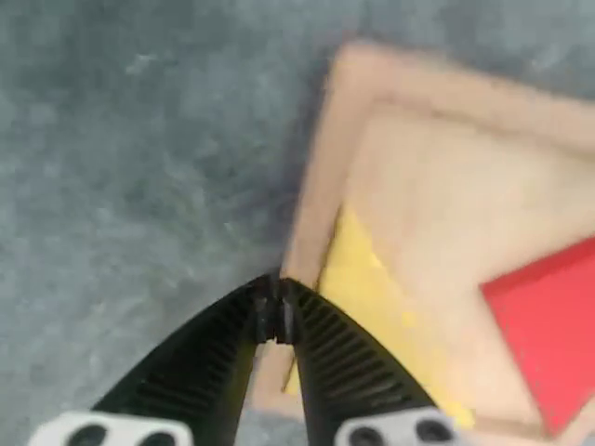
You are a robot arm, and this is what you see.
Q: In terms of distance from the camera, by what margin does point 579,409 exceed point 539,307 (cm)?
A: 2.2 centimetres
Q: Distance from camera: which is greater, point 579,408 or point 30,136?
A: point 579,408
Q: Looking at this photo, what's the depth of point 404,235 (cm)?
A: 12.5 centimetres
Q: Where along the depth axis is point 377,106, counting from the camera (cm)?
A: 10.7 centimetres
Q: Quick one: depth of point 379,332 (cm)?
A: 13.9 centimetres
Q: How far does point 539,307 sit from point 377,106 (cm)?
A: 8.6 centimetres
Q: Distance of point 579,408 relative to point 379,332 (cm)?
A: 8.8 centimetres
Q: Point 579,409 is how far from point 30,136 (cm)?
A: 20.3 centimetres
